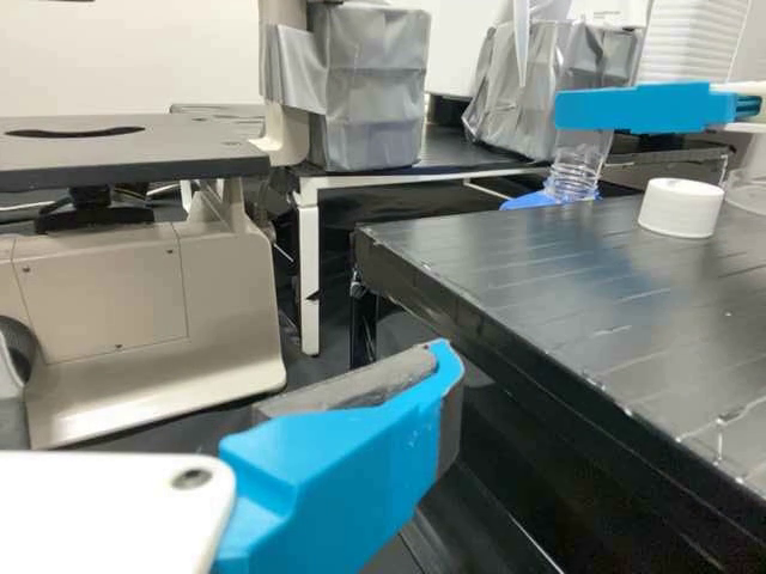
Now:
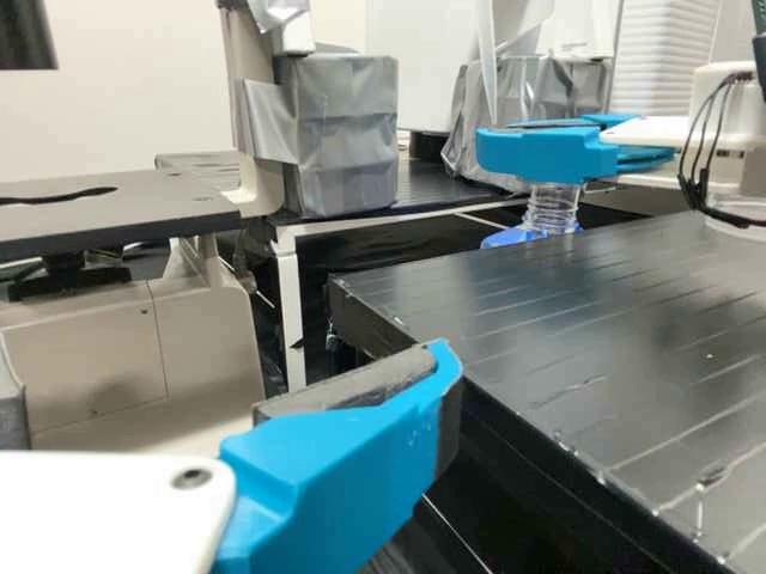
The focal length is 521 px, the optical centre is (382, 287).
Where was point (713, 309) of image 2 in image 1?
[734, 274]
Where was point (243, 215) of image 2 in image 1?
[271, 162]
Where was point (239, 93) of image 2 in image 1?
[271, 39]
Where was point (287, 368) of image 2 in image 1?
[302, 320]
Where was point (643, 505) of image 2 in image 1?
[666, 433]
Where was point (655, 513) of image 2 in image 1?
[678, 440]
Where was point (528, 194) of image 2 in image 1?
[550, 161]
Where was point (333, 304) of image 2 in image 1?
[359, 252]
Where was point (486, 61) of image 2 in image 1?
[519, 22]
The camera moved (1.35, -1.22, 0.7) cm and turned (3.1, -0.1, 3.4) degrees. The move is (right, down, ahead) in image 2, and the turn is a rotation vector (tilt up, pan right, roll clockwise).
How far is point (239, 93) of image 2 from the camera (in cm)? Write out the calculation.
Same point in image 1: (271, 39)
Lens distortion: small
Corrected for the turn = (271, 39) rotated by (-3.1, 0.1, -3.4) degrees = (261, 80)
Shift in x = 261 - 239 = 22 px
Pixels from centre = 261 - 382 = -121 px
Depth = (focal length × move right - pixels from centre × move ahead) / shift = (521 × 1.35 - (-121) × 0.7) / 22 = (703.35 - (-84.7)) / 22 = 788.05 / 22 = 35.8 cm
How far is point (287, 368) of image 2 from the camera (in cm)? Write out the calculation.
Same point in image 1: (302, 320)
Lens distortion: small
Corrected for the turn = (302, 320) rotated by (-3.1, 0.1, -3.4) degrees = (305, 353)
Shift in x = 305 - 287 = 18 px
Pixels from centre = 305 - 382 = -77 px
Depth = (focal length × move right - pixels from centre × move ahead) / shift = (521 × 1.35 - (-77) × 0.7) / 18 = (703.35 - (-53.9)) / 18 = 757.25 / 18 = 42.1 cm
